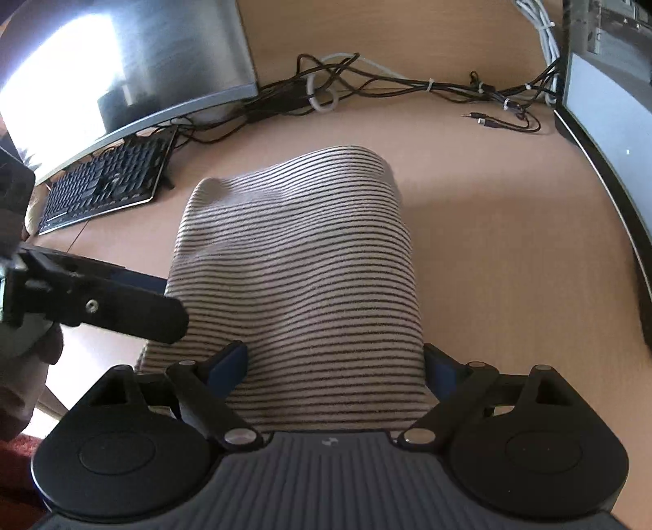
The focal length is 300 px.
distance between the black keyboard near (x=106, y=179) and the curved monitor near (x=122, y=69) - 18.1 centimeters
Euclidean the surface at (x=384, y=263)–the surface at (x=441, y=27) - 41.8 centimeters
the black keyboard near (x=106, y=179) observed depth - 37.1 centimeters
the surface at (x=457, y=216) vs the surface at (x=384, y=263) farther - the surface at (x=457, y=216)
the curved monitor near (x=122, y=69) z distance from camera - 26.2 centimeters
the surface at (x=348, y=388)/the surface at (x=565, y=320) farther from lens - the surface at (x=565, y=320)
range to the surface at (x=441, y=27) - 31.1 centimeters
